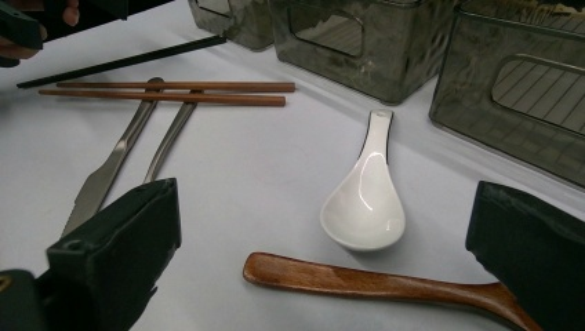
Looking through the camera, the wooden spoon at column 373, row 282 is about 0.138 m away.
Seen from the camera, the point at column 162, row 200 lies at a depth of 0.071 m.
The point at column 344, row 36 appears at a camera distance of 0.238 m.
